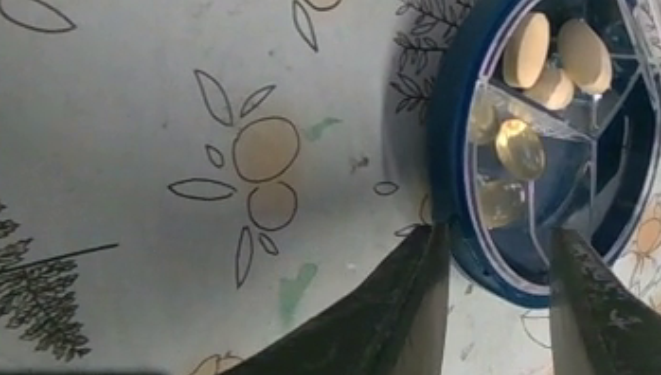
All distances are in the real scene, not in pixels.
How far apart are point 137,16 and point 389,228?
0.208 ft

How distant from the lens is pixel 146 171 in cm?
13.0

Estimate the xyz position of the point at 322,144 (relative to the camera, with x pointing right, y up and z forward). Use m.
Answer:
(-0.001, 0.008, 0.148)

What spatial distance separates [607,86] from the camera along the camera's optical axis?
0.169 metres

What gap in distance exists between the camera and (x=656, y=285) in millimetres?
232

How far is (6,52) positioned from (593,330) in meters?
0.083

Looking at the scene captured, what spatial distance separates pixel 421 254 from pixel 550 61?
0.067 meters

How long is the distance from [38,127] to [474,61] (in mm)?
71

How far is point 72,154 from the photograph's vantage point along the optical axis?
0.402 feet

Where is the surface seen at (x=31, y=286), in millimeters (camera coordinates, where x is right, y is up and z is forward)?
(-40, -13, 123)

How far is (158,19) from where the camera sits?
0.414 ft

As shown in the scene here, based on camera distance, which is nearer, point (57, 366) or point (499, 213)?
point (57, 366)

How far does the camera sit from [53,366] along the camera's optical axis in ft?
0.426

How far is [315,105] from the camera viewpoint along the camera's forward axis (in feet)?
0.477

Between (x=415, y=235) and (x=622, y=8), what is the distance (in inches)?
2.92

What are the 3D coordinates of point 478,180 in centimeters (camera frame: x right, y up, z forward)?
(3.0, 0.1, 16.3)

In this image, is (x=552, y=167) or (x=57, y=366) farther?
(x=552, y=167)

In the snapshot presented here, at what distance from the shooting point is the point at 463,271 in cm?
16.3

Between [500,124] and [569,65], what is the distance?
0.072ft

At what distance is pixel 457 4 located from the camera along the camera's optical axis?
162 mm
